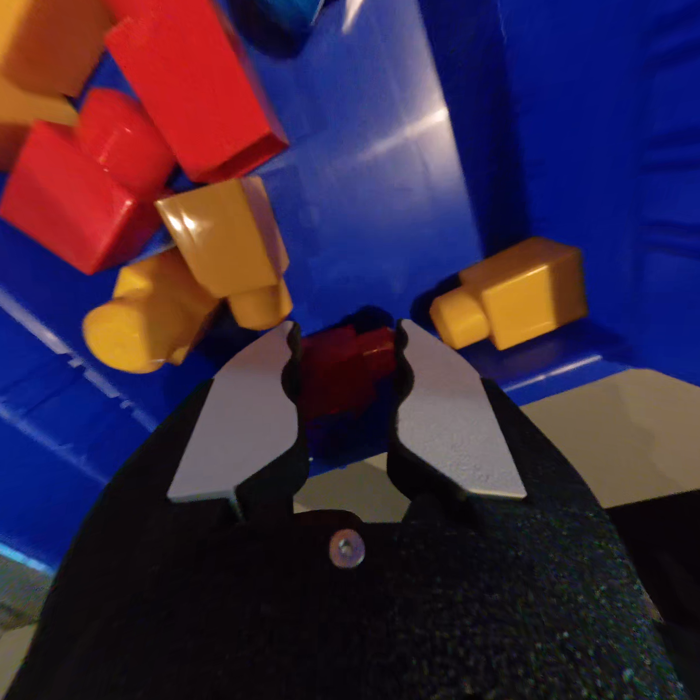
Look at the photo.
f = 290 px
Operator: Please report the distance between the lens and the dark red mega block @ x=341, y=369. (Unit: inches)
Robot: 5.2
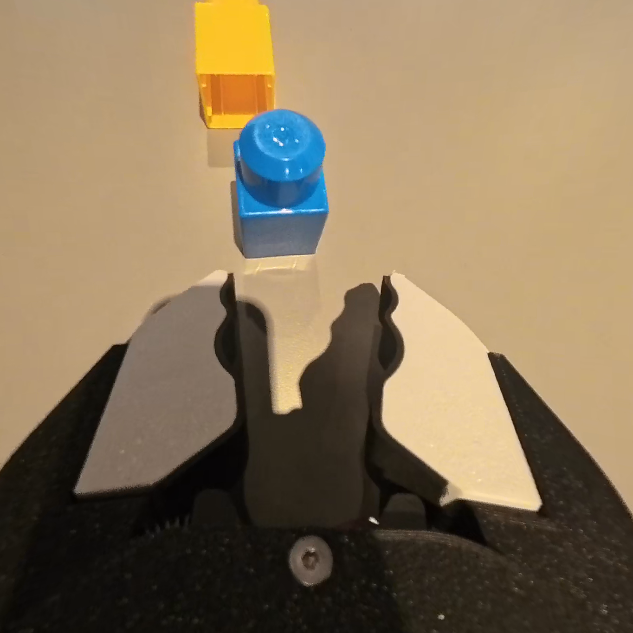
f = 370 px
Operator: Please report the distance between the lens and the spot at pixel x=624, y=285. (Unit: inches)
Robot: 7.2
